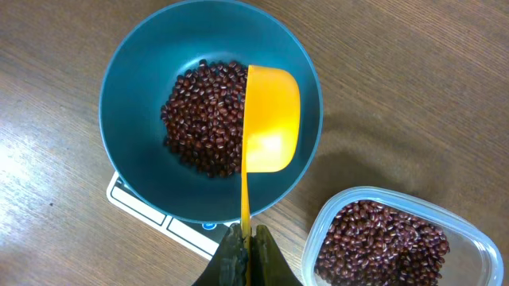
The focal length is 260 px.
1. How far in front of the tool tip does the teal-blue bowl seen at [135, 103] sit along the gripper's pointing direction, ignoring sideways offset?
1) 369 millimeters
2) 587 millimeters
3) 232 millimeters
4) 146 millimeters
4
2. Along the gripper frame's vertical axis, how far is the teal-blue bowl seen at [135, 103] from where the gripper points? (in millimeters)
9 millimeters up
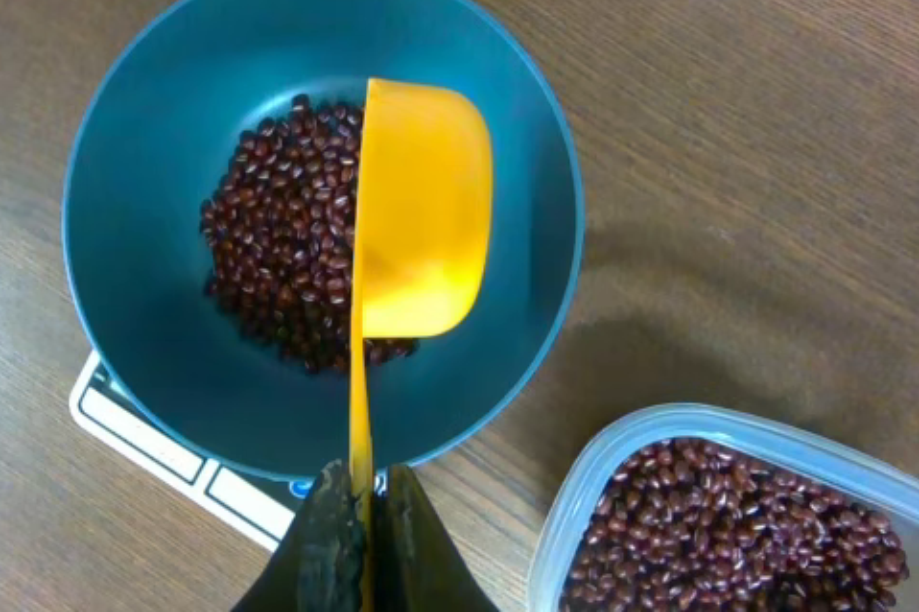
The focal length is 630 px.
3. How far in front of the tool tip does the bowl seen at [154, 135] sit along the gripper's pointing direction, ignoring sideways offset?
1) 158 millimeters
2) 340 millimeters
1
4. Along the gripper frame's vertical axis, how far is the bowl seen at [154, 135] from where the gripper points? (in millimeters)
19 millimeters up
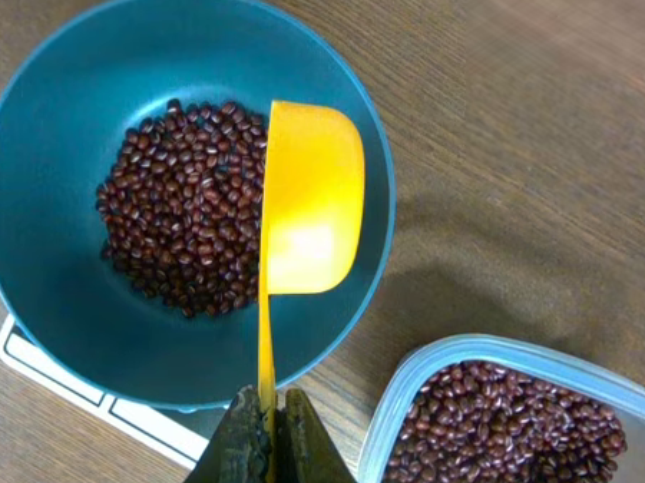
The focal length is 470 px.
5. How far in front of the tool tip does the yellow scoop seen at [316, 198] sit along the gripper's pointing direction, ignoring sideways offset?
1) 44 millimeters
2) 74 millimeters
1
6. Along the gripper frame's vertical axis, how far is the yellow scoop seen at [316, 198] from where the gripper points?
1) 30 millimeters down
2) 30 millimeters up
2
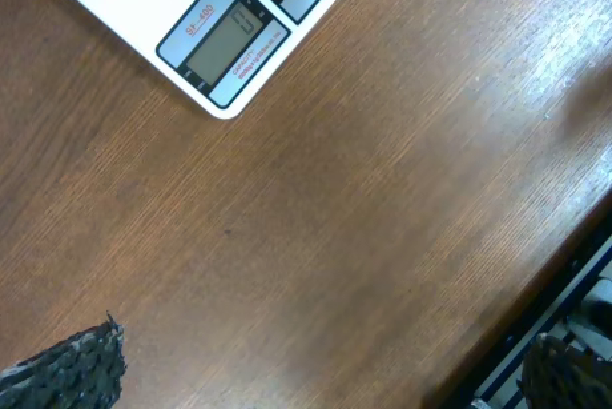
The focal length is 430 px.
7. How far in front of the tool tip does the scale seen at [230, 41] sit along the gripper's pointing direction, ignoring sideways offset?
1) 534 millimeters
2) 342 millimeters
3) 141 millimeters
4) 219 millimeters
4
8. Along the gripper frame's vertical axis, how far is the scale seen at [230, 41] from where the gripper points?
1) 43 millimeters up
2) 43 millimeters down
1
